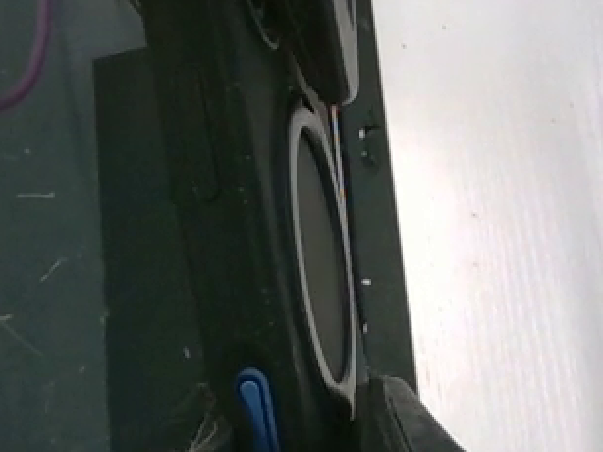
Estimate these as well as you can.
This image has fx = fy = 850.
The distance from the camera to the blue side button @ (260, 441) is 10.9 cm.
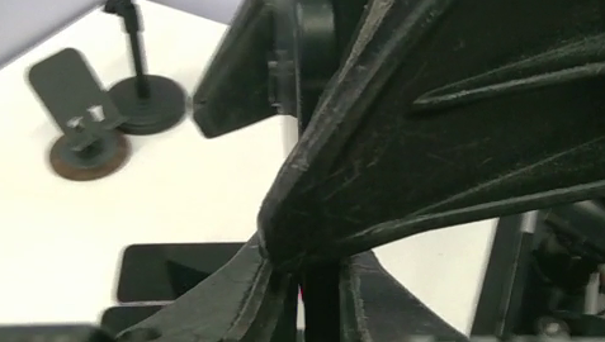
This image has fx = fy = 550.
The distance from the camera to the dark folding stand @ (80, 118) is 61.6 cm.
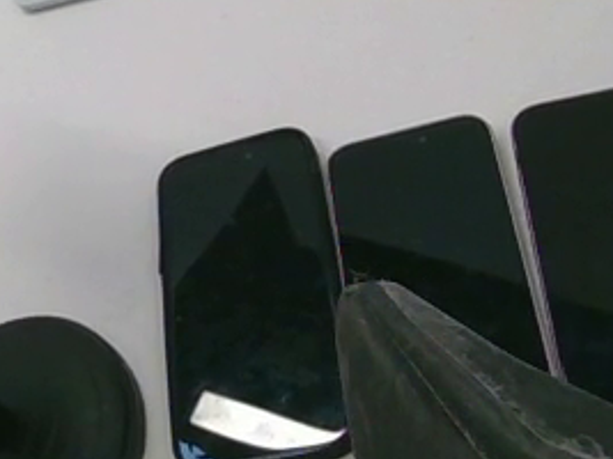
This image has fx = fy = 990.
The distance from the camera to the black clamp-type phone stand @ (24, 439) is 40.7 cm.
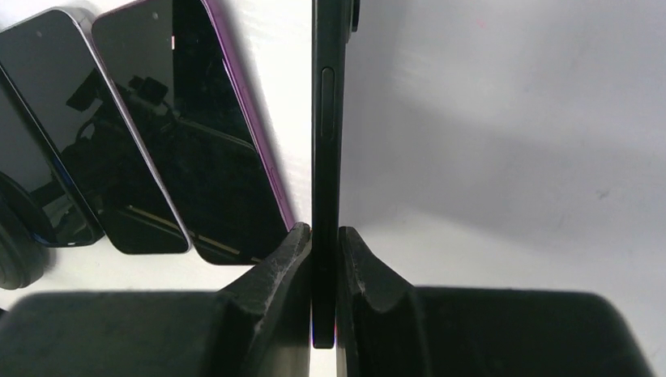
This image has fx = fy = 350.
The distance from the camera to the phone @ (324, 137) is 9.3 cm.
